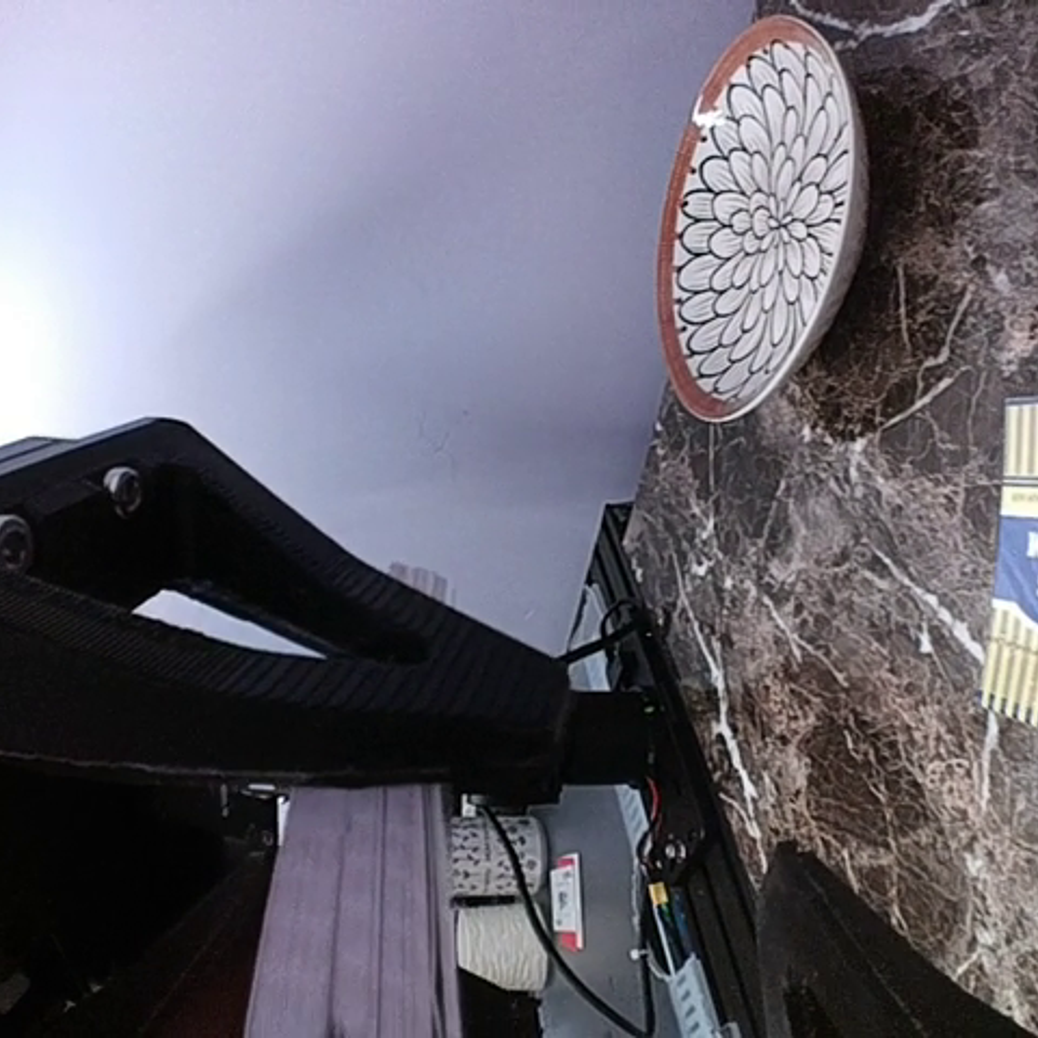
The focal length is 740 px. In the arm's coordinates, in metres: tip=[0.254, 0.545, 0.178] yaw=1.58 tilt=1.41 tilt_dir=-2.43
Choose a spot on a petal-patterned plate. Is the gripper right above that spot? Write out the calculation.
Petal-patterned plate: at (762, 228)
Spot straight below the gripper: (532, 896)
Offset right in the picture ≈ -0.126 m, ignoring height (the point only appears right of the landing spot because of the viewpoint)
Offset up in the picture ≈ 0.291 m
Picture right, in the arm's axes = (cos(yaw), sin(yaw)) = (cos(1.58), sin(1.58)) = (-0.009, 1.000)
Picture up, in the arm's axes = (-sin(yaw), cos(yaw)) = (-1.000, -0.009)
Move = offset right × picture right + offset up × picture up = -0.126 × (-0.009, 1.000) + 0.291 × (-1.000, -0.009) = (-0.290, -0.129) m
Target = tip + move = (0.254, 0.545) + (-0.290, -0.129) = (-0.036, 0.416) m
Distance to move = √((-0.290)² + (-0.129)²) = 0.317 m
Lined up (within 0.02 m)? 0.317 ≥ 0.02, so no
